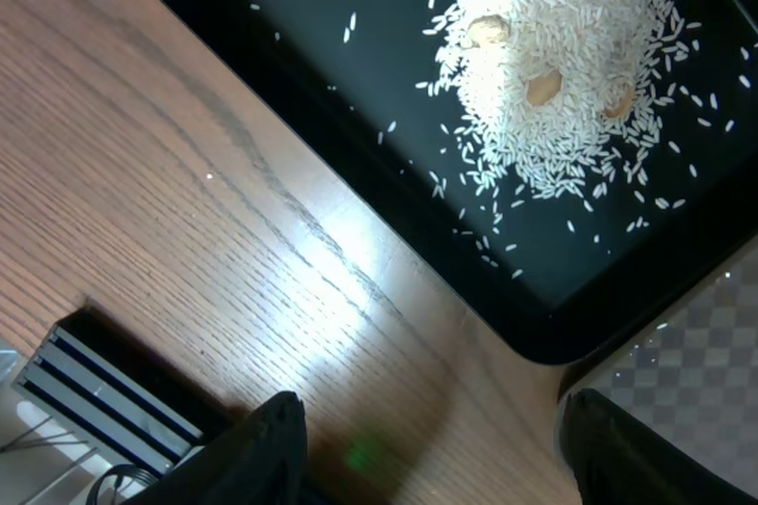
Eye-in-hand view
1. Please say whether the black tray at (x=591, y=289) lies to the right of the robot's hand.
yes
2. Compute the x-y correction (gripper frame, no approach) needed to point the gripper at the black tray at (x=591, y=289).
right by 8.5 cm; down by 5.2 cm
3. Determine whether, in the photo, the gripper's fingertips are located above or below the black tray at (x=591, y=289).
below
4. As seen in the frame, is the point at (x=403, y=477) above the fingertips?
no
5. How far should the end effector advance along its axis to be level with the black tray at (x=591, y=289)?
~13.8 cm
